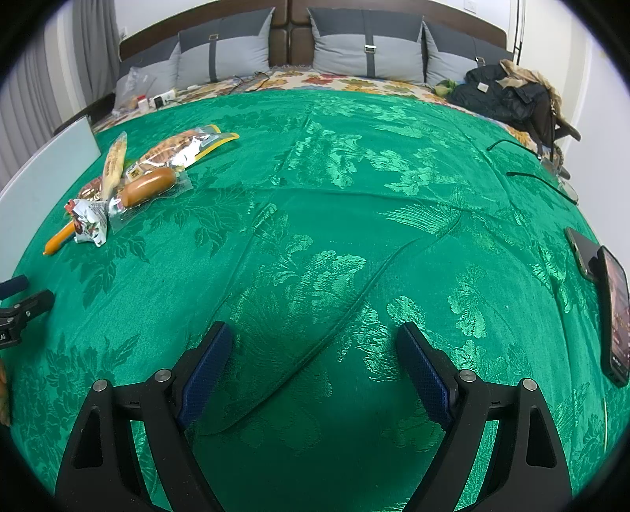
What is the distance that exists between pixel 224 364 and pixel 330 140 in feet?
0.789

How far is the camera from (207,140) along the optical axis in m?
0.225

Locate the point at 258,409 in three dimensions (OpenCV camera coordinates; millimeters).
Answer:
(-24, 67, 94)

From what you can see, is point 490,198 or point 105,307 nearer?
point 105,307

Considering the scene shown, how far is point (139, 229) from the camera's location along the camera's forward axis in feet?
0.555

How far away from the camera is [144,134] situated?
33.5cm

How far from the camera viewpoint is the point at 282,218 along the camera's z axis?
0.549 ft

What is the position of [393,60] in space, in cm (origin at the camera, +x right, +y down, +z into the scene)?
(38.5, -93.8, 79.8)

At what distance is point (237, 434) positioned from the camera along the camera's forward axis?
85 mm

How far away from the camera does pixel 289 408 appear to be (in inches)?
3.72

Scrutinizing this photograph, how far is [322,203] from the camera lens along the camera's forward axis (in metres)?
0.176

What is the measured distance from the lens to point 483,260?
0.462 ft

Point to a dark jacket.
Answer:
(508, 95)

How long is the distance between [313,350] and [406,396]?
5.1 centimetres

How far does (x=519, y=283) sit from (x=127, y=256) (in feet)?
0.973

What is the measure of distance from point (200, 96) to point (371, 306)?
1.047 m

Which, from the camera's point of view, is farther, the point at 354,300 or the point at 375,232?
the point at 375,232

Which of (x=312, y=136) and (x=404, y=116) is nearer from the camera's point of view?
(x=312, y=136)
